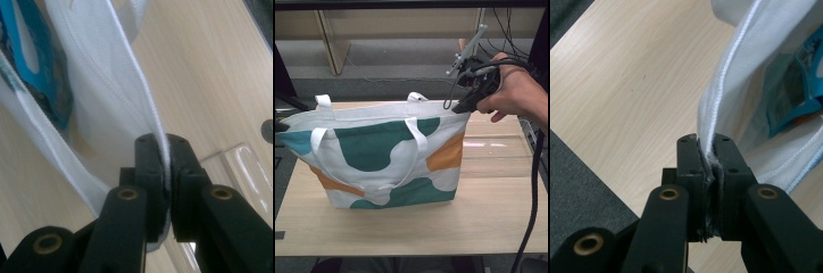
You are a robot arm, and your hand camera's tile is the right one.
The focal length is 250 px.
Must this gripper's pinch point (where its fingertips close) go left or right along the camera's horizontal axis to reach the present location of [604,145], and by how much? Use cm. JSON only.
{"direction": "left", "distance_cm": 15.3}

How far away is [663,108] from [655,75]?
0.215ft

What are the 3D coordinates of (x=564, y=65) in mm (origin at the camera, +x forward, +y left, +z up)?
(479, 240, 140)

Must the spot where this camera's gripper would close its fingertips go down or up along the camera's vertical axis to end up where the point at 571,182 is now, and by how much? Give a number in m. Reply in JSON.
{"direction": "down", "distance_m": 0.206}

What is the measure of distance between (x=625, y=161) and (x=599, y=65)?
0.194m

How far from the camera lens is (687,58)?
0.446 meters

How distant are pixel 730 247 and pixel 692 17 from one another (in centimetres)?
40.5

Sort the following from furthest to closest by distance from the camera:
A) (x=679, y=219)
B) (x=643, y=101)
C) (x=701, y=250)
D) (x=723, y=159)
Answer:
(x=643, y=101) > (x=701, y=250) > (x=723, y=159) > (x=679, y=219)

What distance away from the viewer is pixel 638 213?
40.1 cm

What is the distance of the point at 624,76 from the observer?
1.490 feet

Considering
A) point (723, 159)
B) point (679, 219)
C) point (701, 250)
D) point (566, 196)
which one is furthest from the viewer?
point (566, 196)

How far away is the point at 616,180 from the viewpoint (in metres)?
0.416

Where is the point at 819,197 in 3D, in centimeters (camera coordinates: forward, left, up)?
(37.2, -19.9, -9.1)

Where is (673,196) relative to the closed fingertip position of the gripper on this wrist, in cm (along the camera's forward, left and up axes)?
(-4.0, 1.2, -1.0)

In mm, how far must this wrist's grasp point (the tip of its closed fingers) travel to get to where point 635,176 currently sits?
318

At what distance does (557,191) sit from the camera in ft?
3.738

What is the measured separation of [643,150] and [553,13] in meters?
1.289

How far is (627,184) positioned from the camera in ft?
1.350

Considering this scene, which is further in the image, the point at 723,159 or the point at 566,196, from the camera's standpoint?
the point at 566,196

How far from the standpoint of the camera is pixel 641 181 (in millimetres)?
409

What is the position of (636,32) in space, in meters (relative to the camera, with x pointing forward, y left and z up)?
(0.471, 0.095, 0.200)

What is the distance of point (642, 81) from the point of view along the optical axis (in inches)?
17.62

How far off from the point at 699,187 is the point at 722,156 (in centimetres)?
1.7

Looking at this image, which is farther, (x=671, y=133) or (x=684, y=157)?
(x=671, y=133)

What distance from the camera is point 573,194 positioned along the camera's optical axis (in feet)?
3.691

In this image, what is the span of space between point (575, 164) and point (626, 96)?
0.840 metres

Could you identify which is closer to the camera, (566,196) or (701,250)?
(701,250)
